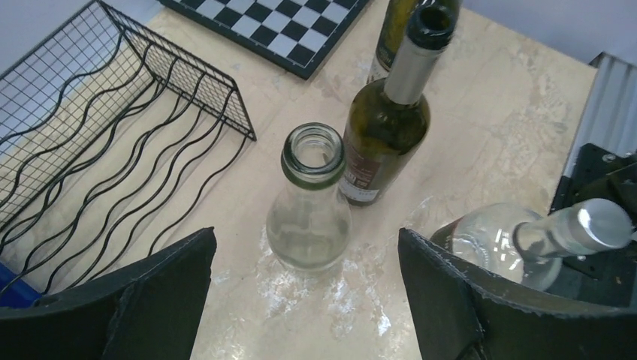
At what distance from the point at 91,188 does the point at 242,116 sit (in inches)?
8.83

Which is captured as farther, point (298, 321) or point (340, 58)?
point (340, 58)

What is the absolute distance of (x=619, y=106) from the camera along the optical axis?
53.0 cm

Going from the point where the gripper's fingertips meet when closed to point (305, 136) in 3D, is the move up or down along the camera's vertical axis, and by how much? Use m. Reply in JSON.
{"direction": "up", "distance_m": 0.046}

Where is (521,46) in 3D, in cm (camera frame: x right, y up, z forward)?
(35.4, 24.4, 57.0)

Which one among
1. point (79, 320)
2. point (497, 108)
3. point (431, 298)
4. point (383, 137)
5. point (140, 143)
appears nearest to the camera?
point (79, 320)

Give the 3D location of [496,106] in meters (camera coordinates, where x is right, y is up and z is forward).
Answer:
(0.281, 0.124, 0.522)

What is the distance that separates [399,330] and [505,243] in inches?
7.35

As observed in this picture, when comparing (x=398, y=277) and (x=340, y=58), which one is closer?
(x=398, y=277)

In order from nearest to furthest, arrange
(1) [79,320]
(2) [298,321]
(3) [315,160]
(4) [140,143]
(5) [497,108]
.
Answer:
(1) [79,320] < (3) [315,160] < (2) [298,321] < (4) [140,143] < (5) [497,108]

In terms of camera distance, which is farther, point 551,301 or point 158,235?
point 158,235

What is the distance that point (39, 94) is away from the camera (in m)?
0.471

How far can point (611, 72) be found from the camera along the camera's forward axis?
554 mm

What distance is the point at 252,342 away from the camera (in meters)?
0.386

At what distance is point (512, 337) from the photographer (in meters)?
0.061

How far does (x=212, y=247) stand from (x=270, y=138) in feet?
1.148

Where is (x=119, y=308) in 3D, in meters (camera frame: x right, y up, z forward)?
(-0.049, -0.030, 0.077)

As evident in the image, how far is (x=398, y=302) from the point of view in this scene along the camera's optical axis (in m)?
0.411

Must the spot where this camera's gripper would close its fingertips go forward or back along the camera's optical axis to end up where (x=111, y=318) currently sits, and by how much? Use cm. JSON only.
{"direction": "back", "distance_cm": 7.4}

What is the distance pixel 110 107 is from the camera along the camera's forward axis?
0.477 metres

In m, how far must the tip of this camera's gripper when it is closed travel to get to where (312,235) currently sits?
0.100

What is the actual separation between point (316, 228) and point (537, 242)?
0.570 ft

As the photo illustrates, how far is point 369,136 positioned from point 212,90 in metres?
0.312

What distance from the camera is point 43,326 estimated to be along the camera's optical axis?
5.6cm

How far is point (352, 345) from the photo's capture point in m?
0.391

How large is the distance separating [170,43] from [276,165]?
0.199m

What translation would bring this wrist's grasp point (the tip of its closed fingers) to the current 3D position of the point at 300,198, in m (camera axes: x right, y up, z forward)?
(-0.004, 0.016, 0.027)
